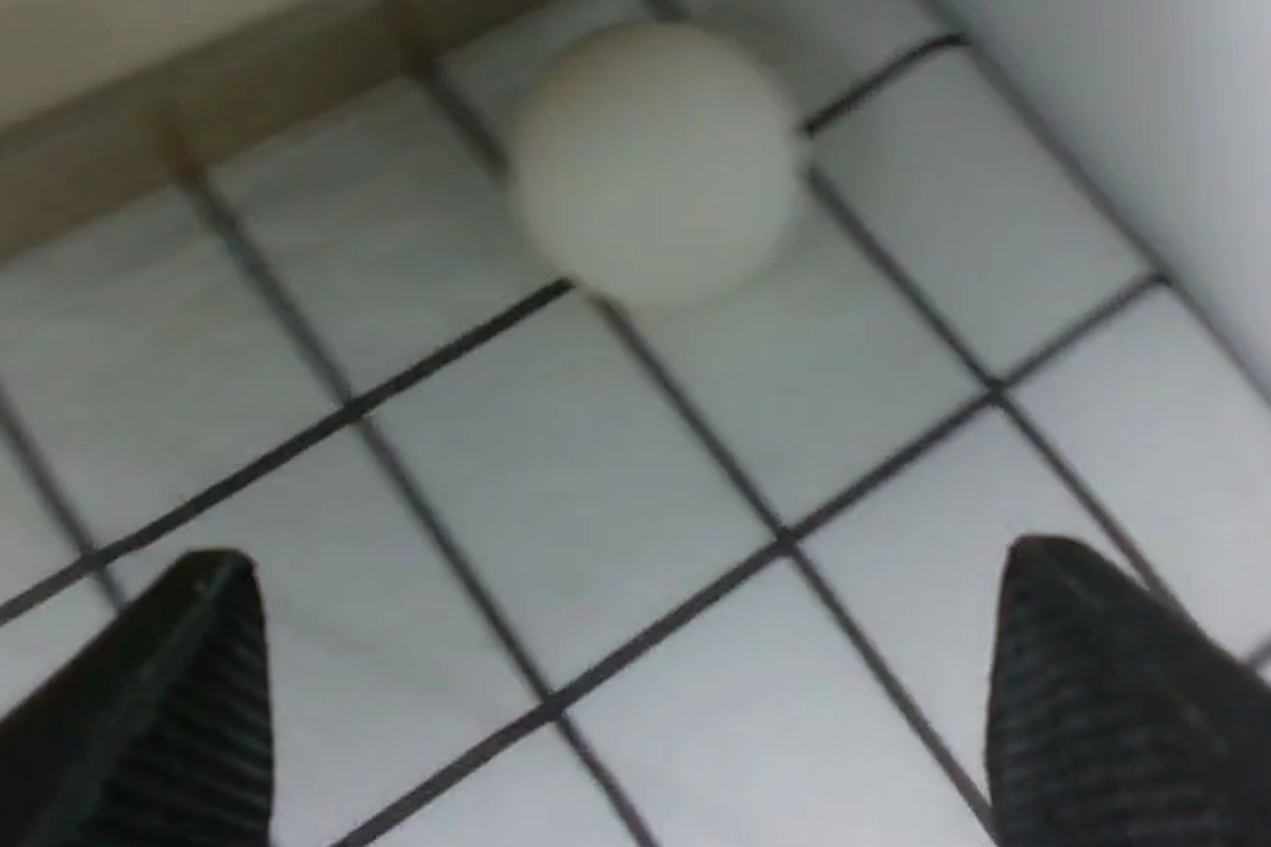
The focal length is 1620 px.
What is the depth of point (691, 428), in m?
0.234
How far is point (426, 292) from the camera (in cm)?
23.7
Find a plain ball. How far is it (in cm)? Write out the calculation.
Pixel: (656, 145)
Opposite edges: (511, 164), (802, 164)
Size in pixels = 802 - 511 = 291 px
True size ≈ 4.5 cm
Depth = focal length × true size / size in pixels = 1620 × 4.5 / 291 = 25.1 cm
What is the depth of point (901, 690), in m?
0.222
